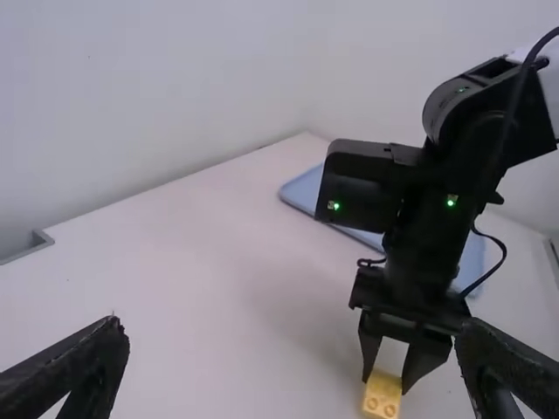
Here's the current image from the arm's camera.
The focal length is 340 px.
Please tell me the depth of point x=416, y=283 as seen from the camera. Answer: Approximately 27.3 centimeters.
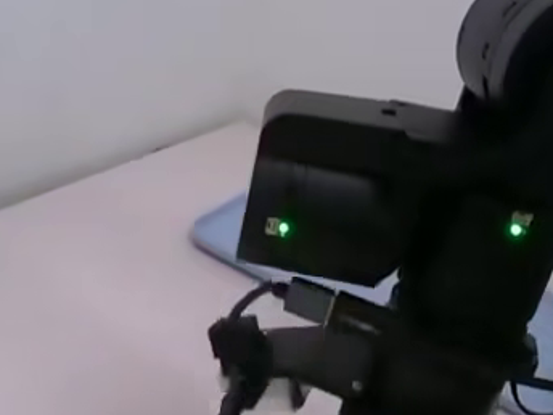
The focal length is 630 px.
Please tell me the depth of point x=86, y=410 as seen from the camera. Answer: Approximately 38.3 centimeters.
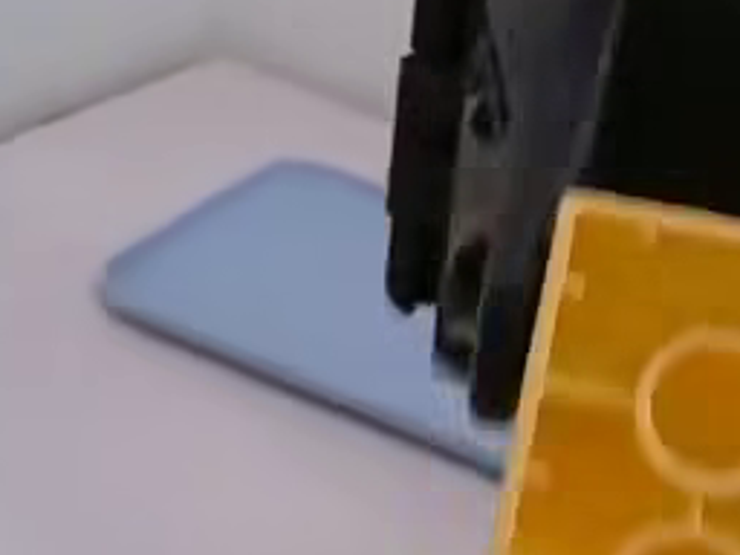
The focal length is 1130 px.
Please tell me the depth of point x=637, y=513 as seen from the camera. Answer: Approximately 8.9 centimeters.
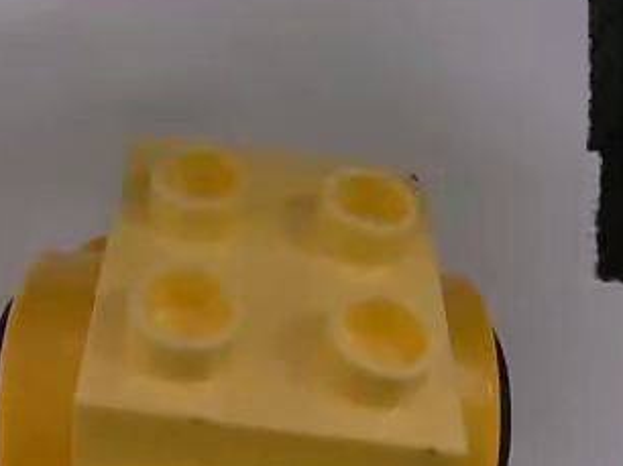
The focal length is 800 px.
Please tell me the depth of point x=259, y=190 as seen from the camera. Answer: Approximately 8.6 centimeters.
